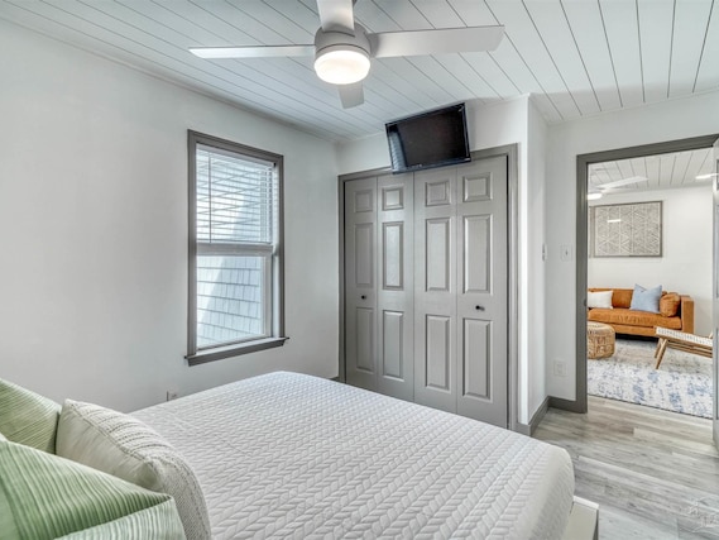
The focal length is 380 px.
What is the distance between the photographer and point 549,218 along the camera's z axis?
3.26m

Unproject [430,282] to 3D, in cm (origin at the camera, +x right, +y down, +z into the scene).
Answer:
(59, 11, 317)

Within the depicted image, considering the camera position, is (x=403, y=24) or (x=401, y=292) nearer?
(x=403, y=24)

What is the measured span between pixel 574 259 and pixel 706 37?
1639 millimetres

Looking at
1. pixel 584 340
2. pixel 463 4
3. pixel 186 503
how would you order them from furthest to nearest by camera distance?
pixel 584 340 > pixel 463 4 > pixel 186 503

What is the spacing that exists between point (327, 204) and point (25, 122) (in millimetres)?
2238

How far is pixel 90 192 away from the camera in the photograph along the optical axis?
211cm

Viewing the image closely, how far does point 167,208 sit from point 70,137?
612 mm

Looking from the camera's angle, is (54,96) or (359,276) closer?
(54,96)

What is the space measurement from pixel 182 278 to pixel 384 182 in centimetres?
188

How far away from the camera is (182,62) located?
2.23m

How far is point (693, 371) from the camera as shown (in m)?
4.26

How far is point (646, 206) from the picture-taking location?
20.3ft

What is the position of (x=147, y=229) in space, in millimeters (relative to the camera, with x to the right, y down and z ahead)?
(-1333, -254, 2355)

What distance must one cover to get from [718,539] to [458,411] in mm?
1527

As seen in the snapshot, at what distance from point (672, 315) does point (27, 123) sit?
23.6ft

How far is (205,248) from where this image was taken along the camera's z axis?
2722mm

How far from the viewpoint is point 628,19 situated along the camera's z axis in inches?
72.3

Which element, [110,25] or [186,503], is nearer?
[186,503]

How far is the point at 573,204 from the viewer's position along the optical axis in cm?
316

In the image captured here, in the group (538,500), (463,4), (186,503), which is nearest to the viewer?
(186,503)

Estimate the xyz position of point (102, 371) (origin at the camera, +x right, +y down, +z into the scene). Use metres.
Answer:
(-1.48, 0.58, 2.16)

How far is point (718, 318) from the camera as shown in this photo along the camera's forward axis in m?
2.48
